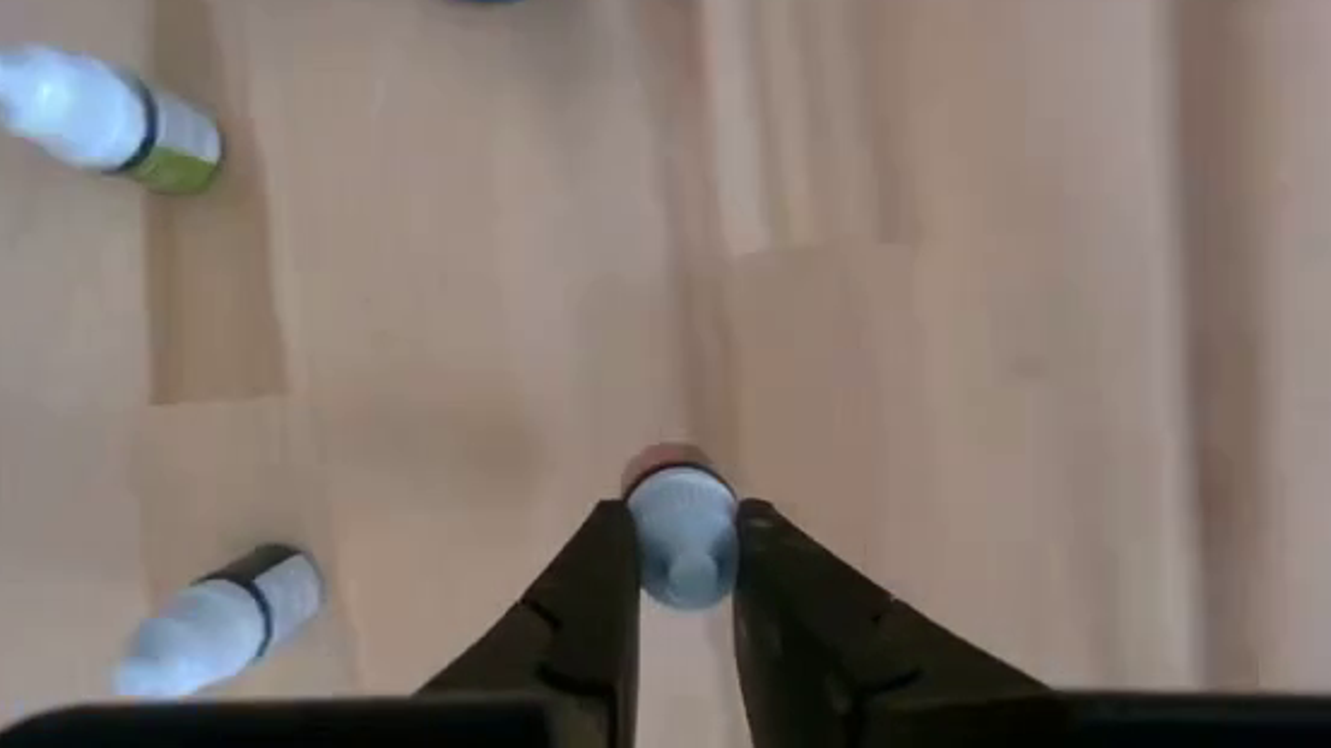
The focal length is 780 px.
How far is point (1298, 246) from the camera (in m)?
0.151
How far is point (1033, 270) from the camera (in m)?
0.154
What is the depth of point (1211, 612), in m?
0.156
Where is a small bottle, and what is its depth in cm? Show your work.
Pixel: (111, 123)
Endpoints: (73, 164), (107, 64)
Span in the image = √((107 - 73)² + (164 - 64)²) = 106 px
True span ≈ 1.8 cm
Depth = focal length × true span / span in the image = 780 × 1.8 / 106 = 13.2 cm
